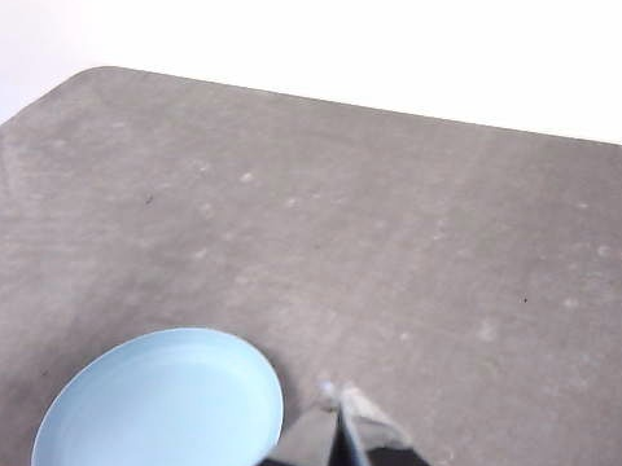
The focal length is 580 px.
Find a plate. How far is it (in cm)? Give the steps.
Location: (157, 422)
Edges: (39, 426), (282, 419)
Apparent size = sqrt((282 - 39)^2 + (426 - 419)^2) = 243 px
True size: about 19.9 cm
Distance = focal length * true size / apparent size = 580 * 19.9 / 243 = 47.5 cm
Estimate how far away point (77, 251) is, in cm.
65.8
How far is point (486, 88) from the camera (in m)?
0.73
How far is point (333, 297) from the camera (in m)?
0.58
